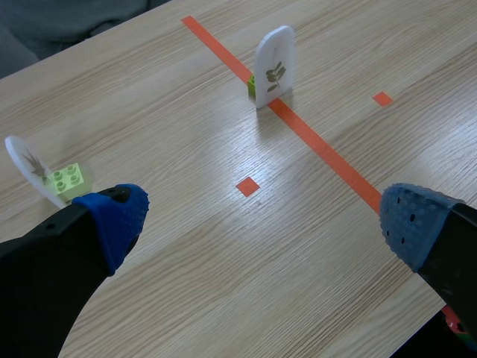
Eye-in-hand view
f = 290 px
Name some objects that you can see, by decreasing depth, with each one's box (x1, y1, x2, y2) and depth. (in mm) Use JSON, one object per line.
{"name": "green toy block", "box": [247, 75, 256, 97], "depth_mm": 383}
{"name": "orange tape square", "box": [373, 92, 394, 107], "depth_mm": 376}
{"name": "orange tape strip", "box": [182, 16, 381, 213], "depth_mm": 350}
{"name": "orange tape square", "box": [236, 177, 259, 197], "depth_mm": 337}
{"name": "green toy block", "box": [48, 163, 92, 202], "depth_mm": 337}
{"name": "white plant marker", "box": [254, 26, 295, 108], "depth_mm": 331}
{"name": "white plant marker", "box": [5, 136, 66, 209], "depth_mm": 302}

